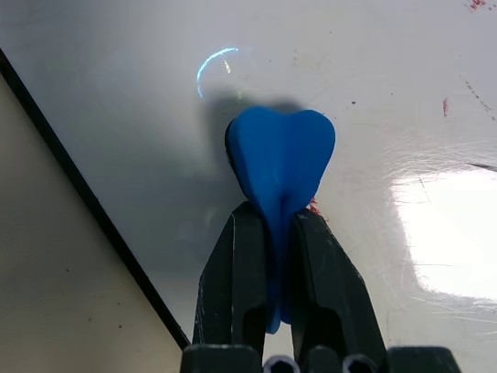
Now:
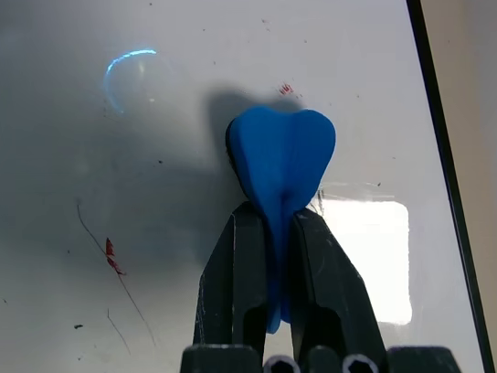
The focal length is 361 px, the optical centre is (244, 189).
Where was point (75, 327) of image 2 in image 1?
hidden
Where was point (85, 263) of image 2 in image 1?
hidden
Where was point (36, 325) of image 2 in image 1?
hidden
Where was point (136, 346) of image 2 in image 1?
hidden
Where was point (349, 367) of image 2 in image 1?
on the gripper
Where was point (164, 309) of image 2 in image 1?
[359, 252]
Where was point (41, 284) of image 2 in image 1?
hidden
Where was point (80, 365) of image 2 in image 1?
hidden
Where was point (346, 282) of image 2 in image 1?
on the gripper
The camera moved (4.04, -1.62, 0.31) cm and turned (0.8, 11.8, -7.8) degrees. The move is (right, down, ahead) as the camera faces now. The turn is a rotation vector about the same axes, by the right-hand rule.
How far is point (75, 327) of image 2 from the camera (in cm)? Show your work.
Same point in image 1: hidden, so can't triangulate
Depth ≈ 13.0 cm
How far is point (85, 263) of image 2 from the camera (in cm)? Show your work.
Same point in image 1: hidden, so can't triangulate
Depth ≈ 12.6 cm
